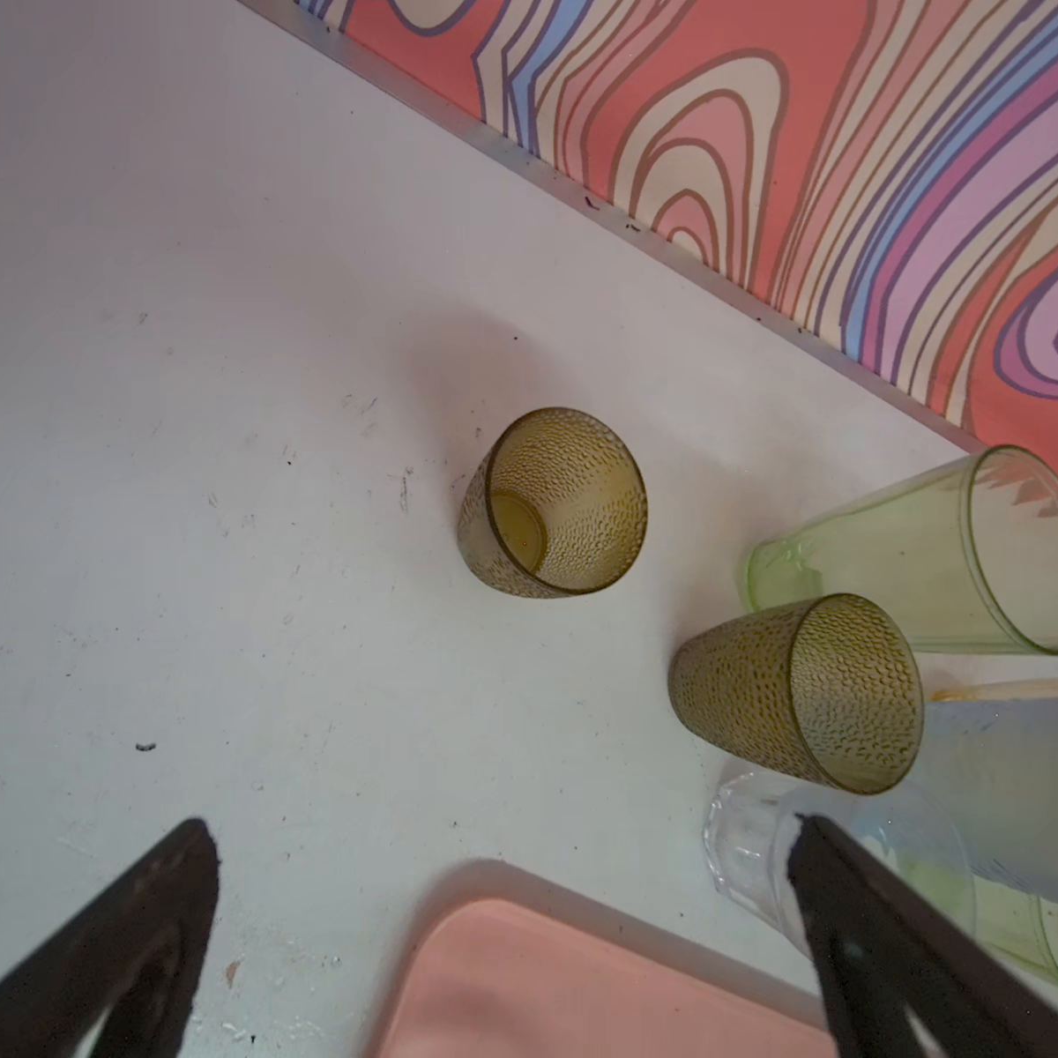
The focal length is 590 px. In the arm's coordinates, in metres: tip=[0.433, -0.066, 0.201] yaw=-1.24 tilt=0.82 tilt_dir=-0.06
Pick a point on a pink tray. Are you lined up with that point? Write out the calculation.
Pink tray: pixel (512, 986)
Going straight down, the gripper lands at: (335, 762)
Error right in the image ≈ 0.082 m
Error up in the image ≈ -0.091 m
Image right, in the arm's axes = (cos(yaw), sin(yaw)) = (cos(-1.24), sin(-1.24)) = (0.325, -0.946)
Image up, in the arm's axes = (-sin(yaw), cos(yaw)) = (0.946, 0.325)
Move = error right * image right + error up * image up = 0.082 * (0.325, -0.946) + (-0.091) * (0.946, 0.325) = (-0.059, -0.107) m
Goal = tip + move = (0.433, -0.066) + (-0.059, -0.107) = (0.374, -0.173) m
Length of the move = sqrt((-0.059)^2 + (-0.107)^2) = 0.122 m
Lined up (within 0.02 m)? 0.122 >= 0.02, so no
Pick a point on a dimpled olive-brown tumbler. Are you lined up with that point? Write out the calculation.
Dimpled olive-brown tumbler: pixel (554, 501)
Going straight down, the gripper lands at: (335, 762)
Error right in the image ≈ 0.098 m
Error up in the image ≈ 0.115 m
Image right, in the arm's axes = (cos(yaw), sin(yaw)) = (cos(-1.24), sin(-1.24)) = (0.325, -0.946)
Image up, in the arm's axes = (-sin(yaw), cos(yaw)) = (0.946, 0.325)
Move = error right * image right + error up * image up = 0.098 * (0.325, -0.946) + 0.115 * (0.946, 0.325) = (0.141, -0.055) m
Goal = tip + move = (0.433, -0.066) + (0.141, -0.055) = (0.574, -0.121) m
Length of the move = sqrt(0.141^2 + (-0.055)^2) = 0.151 m
Lined up (within 0.02 m)? 0.151 >= 0.02, so no
